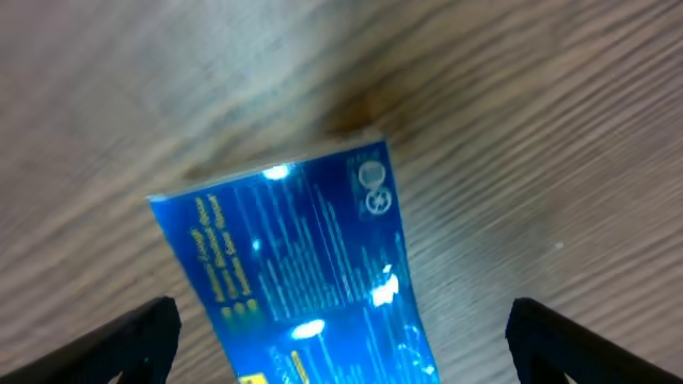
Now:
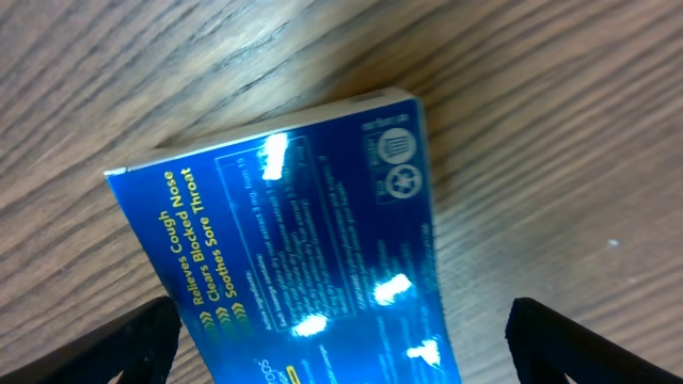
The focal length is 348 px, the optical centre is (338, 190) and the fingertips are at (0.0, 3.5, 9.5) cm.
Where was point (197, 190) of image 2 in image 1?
[221, 211]
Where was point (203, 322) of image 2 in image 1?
[224, 315]
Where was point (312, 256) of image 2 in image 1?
[310, 260]
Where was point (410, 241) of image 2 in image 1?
[386, 247]
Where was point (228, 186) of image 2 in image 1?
[245, 208]
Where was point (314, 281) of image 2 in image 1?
[312, 280]
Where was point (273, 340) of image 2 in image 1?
[280, 329]
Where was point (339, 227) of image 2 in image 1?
[331, 237]
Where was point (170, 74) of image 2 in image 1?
[195, 121]
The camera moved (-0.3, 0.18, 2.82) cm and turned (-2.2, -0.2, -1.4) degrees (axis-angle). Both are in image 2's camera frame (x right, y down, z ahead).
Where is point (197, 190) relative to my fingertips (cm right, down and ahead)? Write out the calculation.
Same point in image 1: (221, 211)
Lens distortion: small
With the camera's turn undone = (221, 211) rotated by (2.2, 0.2, 1.4) degrees = (222, 195)
Parallax in x = 222 − 197 = 25 px
Pixels from centre = 222 − 338 = -116 px
Depth = (focal length × move right − pixels from centre × move ahead) / parallax = (348 × (-0.3) − (-116) × 2.82) / 25 = (-104.4 − (-327.12)) / 25 = 222.72 / 25 = 8.9 cm
Right of the camera = (x − centre x) × depth / focal length = (197 − 338) × 8.9 / 348 = -3.6 cm
Down from the camera = (y − centre y) × depth / focal length = (190 − 190) × 8.9 / 348 = 0.0 cm
From the fingertips = (right, down, depth) − fingertips = (-3.6, 0.0, 8.9) − (0.0, 3.5, 9.5) = (-3.6, -3.5, -0.6) cm
Would the fingertips close on that exact spot? no
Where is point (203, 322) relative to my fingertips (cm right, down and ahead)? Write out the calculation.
Same point in image 1: (224, 315)
Lens distortion: small
With the camera's turn undone = (224, 315) rotated by (2.2, 0.2, 1.4) degrees = (224, 297)
Parallax in y = 297 − 322 = -25 px
Pixels from centre = 297 − 190 = 107 px
Depth = (focal length × move down − pixels from centre × move ahead) / parallax = (348 × 0.18 − 107 × 2.82) / (-25) = (62.64 − 301.74) / (-25) = -239.1 / (-25) = 9.6 cm
Right of the camera = (x − centre x) × depth / focal length = (203 − 338) × 9.6 / 348 = -3.7 cm
Down from the camera = (y − centre y) × depth / focal length = (322 − 190) × 9.6 / 348 = 3.6 cm
From the fingertips = (right, down, depth) − fingertips = (-3.7, 3.6, 9.6) − (0.0, 3.5, 9.5) = (-3.7, 0.1, 0.1) cm
Would the fingertips close on that exact spot? maybe
